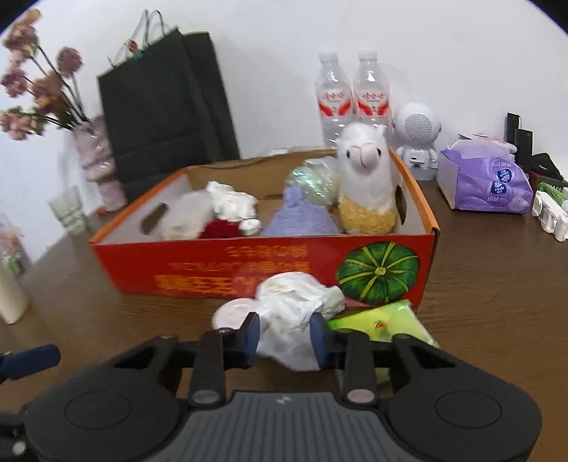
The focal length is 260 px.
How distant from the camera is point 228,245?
18.2 cm

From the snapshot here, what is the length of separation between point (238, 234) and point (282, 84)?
1.062 ft

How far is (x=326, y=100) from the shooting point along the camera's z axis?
0.370m

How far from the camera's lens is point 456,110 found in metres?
0.356

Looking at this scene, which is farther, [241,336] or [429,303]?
[429,303]

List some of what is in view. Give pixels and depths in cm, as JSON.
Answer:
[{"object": "purple tissue pack", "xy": [486, 181], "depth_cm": 25.1}, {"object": "green tissue pack", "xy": [383, 327], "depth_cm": 15.7}, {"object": "robot-shaped speaker", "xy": [415, 138], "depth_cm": 36.1}, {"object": "white alpaca plush", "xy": [366, 177], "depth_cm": 21.6}, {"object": "red cardboard box", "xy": [220, 263], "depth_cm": 19.5}, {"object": "white round disc", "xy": [234, 315], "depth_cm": 20.1}]

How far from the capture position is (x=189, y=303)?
0.768 ft

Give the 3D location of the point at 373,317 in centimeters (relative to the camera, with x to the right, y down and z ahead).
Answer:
(5.8, 4.1, 16.5)

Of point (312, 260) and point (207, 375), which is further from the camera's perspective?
point (312, 260)

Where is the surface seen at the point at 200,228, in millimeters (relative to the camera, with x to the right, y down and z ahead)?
(-104, -34, 314)

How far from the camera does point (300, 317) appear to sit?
0.143 metres

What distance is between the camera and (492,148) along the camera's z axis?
0.269m

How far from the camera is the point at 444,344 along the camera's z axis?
0.155 metres

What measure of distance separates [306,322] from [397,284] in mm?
77

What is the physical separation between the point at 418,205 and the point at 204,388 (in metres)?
0.191

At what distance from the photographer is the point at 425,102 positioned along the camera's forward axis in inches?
14.50

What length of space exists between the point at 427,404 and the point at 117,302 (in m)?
0.304

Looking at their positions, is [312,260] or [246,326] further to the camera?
[312,260]
